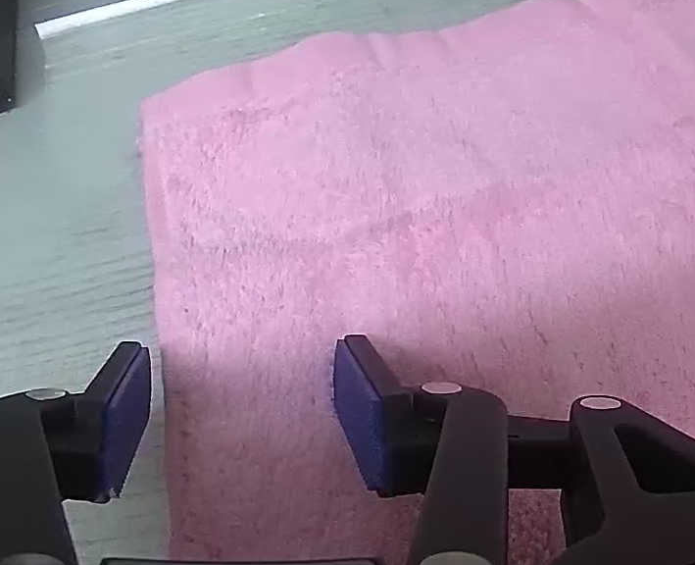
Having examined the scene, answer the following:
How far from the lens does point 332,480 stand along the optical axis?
0.150m

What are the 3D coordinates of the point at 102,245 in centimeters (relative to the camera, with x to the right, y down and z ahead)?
(-7.6, -1.1, 21.8)

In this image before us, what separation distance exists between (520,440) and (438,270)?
7.8cm

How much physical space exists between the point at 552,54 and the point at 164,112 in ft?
0.412

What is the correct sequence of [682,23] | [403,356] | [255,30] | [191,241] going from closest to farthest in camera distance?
[403,356] → [191,241] → [682,23] → [255,30]

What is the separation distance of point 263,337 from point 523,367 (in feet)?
0.196

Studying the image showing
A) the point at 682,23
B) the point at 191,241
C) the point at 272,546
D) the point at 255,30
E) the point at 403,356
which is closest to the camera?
the point at 272,546

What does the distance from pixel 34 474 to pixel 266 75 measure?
0.578ft

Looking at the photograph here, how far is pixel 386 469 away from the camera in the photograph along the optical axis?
0.106m

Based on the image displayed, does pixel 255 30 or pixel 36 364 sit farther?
pixel 255 30

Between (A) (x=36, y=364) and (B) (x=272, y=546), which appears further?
(A) (x=36, y=364)

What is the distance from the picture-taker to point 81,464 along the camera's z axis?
100 millimetres

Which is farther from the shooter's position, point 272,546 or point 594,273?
point 594,273

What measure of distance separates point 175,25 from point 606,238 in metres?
0.195

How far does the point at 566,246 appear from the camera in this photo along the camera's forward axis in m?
0.175

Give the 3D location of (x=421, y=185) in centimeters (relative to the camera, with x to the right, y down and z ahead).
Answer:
(1.9, -2.5, 18.9)

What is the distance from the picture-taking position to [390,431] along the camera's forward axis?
4.31 inches

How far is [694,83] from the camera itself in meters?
0.203

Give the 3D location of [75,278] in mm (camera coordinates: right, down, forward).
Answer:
(-82, 0, 212)

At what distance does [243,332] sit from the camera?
0.169 metres

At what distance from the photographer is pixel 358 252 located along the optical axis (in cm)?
17.9

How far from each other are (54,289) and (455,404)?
146mm

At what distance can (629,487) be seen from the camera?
0.258 feet
